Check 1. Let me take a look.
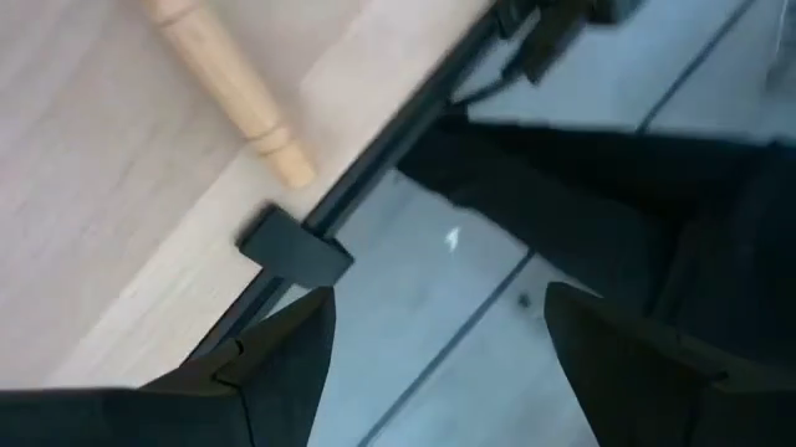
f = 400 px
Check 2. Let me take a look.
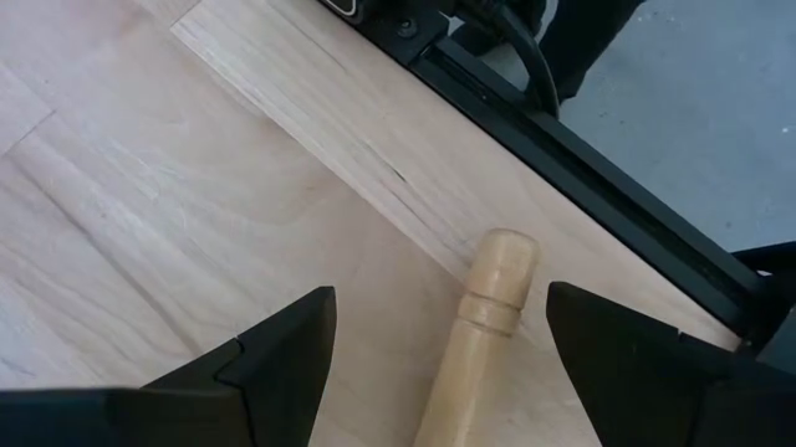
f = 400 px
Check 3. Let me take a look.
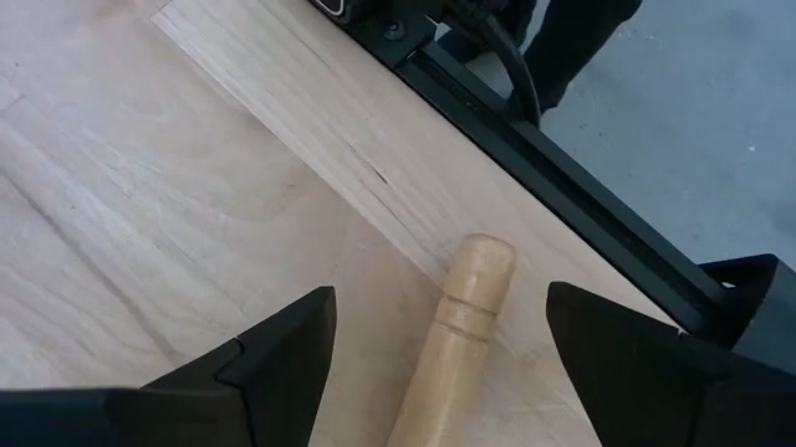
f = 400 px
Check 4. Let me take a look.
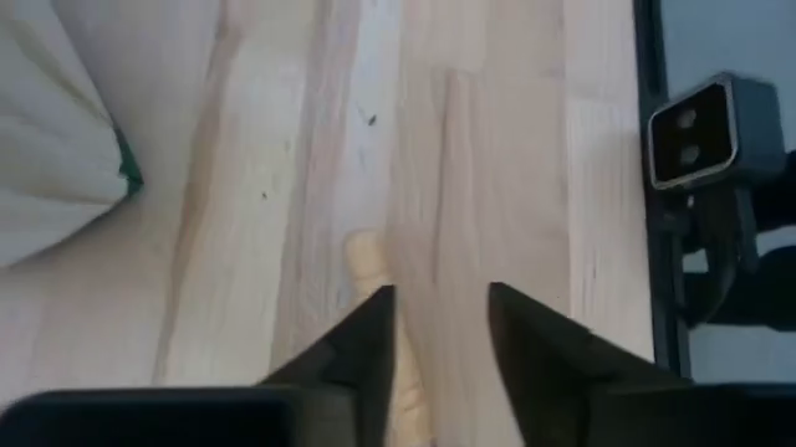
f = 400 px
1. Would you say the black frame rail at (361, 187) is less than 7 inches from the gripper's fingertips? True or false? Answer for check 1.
True
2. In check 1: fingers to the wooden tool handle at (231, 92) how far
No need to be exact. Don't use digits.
Four inches
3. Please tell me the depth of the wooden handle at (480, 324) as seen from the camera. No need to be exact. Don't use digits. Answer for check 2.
Four inches
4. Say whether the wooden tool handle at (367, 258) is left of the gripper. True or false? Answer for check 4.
True
